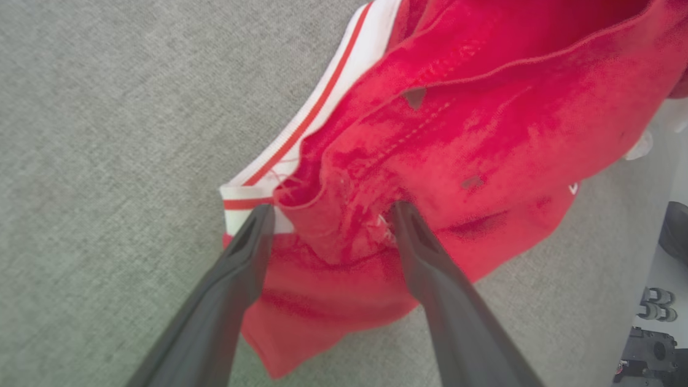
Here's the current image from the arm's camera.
camera-to-point (537, 287) distance ... 142 mm
spatial distance point (480, 306) to point (537, 287) ... 102 mm
lens-to-point (320, 105) distance ... 124 mm
distance camera to point (286, 360) ... 105 mm
measured distance point (286, 360) to point (157, 142) ... 93 mm
closest to lens, point (603, 292) or point (179, 56) ... Point (179, 56)
point (179, 56) to point (603, 292) dist ... 240 mm
point (157, 142) depth ... 112 mm
